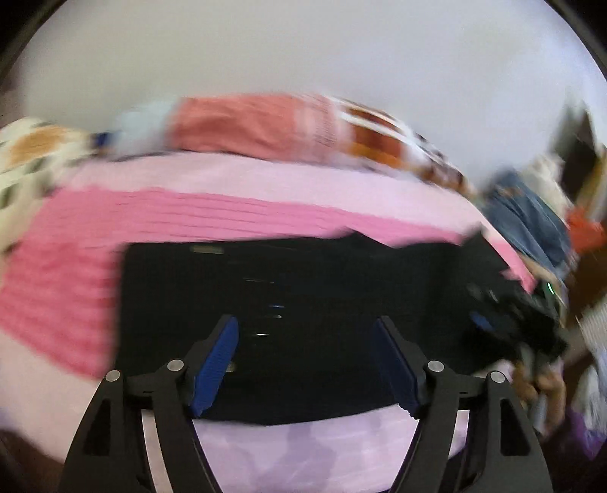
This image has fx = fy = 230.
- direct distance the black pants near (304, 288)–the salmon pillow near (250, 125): 358 mm.
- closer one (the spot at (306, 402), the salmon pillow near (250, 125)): The spot at (306, 402).
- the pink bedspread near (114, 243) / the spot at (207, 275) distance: 161 mm.
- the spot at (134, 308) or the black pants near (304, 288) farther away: The black pants near (304, 288).
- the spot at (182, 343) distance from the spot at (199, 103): 509 mm.
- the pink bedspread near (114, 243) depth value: 229 mm.
